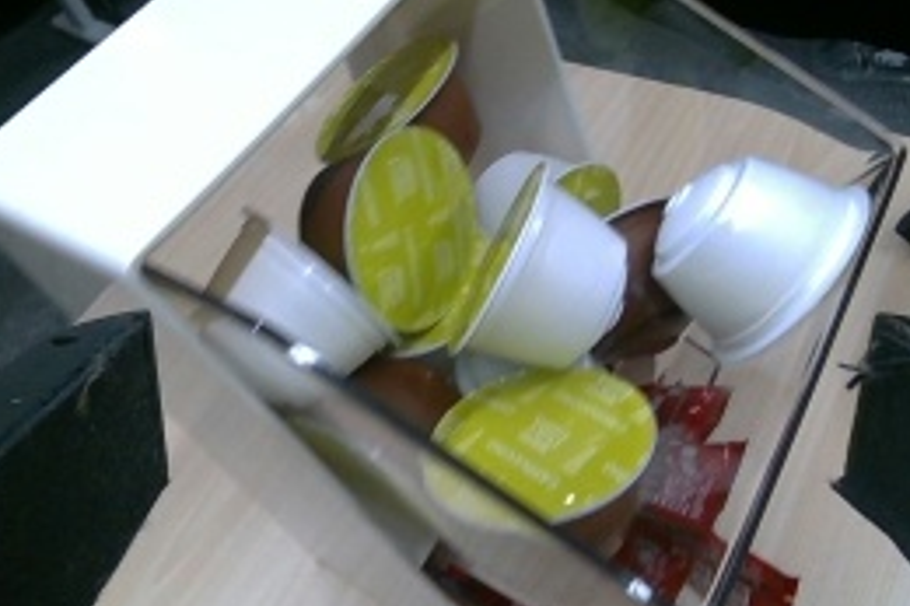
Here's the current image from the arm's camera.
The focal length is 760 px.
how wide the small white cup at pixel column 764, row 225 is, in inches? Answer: I'd estimate 1.7in.
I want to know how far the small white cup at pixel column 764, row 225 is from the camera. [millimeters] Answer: I'd say 173mm.
